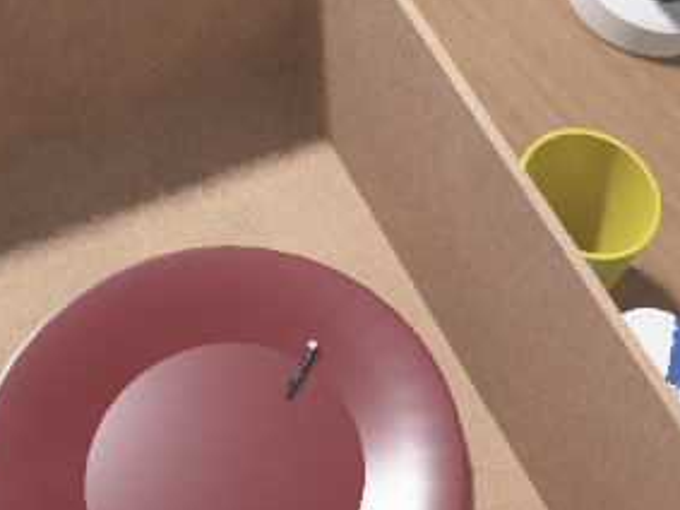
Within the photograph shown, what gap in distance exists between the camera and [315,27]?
622 mm

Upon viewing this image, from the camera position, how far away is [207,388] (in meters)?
0.586

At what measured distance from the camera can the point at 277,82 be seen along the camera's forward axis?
68.8 cm

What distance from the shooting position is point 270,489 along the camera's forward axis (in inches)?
22.26

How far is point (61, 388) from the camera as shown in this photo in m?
0.568

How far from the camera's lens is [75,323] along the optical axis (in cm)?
57.9

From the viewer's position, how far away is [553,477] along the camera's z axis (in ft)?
1.837

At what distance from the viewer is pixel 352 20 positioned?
57.3cm

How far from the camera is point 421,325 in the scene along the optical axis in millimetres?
623
